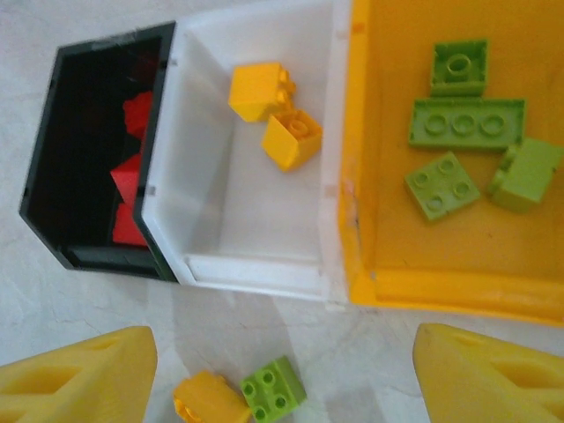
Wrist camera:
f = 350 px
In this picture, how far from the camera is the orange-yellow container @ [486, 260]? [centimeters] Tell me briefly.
The orange-yellow container @ [486, 260] lies at roughly 20.5 cm from the camera.

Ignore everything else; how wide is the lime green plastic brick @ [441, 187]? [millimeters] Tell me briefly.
For the lime green plastic brick @ [441, 187], the width is 32 mm.

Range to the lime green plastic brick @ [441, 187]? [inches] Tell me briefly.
The lime green plastic brick @ [441, 187] is at a depth of 8.1 in.

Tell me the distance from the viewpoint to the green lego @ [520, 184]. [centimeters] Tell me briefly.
In this image, the depth of the green lego @ [520, 184] is roughly 18.0 cm.

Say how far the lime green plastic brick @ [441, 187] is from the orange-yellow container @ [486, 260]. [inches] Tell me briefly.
Between the lime green plastic brick @ [441, 187] and the orange-yellow container @ [486, 260], the distance is 2.0 in.

